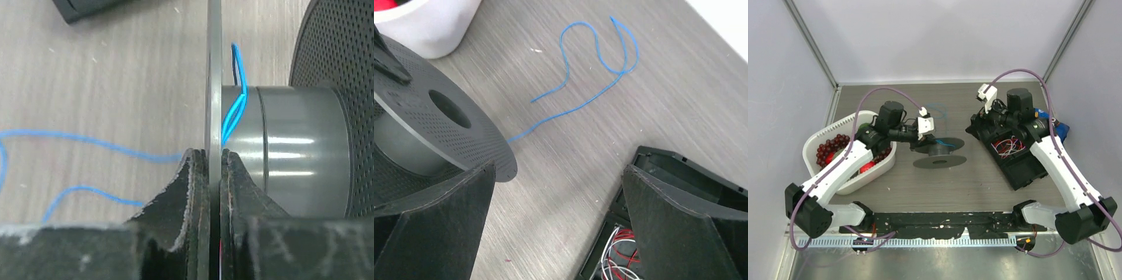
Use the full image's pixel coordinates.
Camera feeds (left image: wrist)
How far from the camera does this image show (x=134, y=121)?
1.362 feet

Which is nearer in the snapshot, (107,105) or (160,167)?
(160,167)

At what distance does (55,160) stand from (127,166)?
0.08 meters

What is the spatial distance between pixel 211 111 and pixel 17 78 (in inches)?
15.73

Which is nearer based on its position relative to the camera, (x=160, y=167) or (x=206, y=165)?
(x=206, y=165)

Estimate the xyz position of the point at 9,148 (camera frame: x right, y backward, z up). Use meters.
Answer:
(-0.192, -0.442, -0.008)

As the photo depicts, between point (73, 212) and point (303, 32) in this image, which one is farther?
point (73, 212)

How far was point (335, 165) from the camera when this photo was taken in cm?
16.9

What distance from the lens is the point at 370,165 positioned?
15.0 centimetres

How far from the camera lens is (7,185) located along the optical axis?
0.43 m

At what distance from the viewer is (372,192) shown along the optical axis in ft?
0.49

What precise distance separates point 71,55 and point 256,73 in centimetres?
21.1

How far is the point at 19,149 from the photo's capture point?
439 mm

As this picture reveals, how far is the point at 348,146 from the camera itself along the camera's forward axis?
17.0 centimetres

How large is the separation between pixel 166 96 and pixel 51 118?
5.13 inches

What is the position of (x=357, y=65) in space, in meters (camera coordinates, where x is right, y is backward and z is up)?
(0.074, -0.162, 0.033)

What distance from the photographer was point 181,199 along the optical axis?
0.316 feet
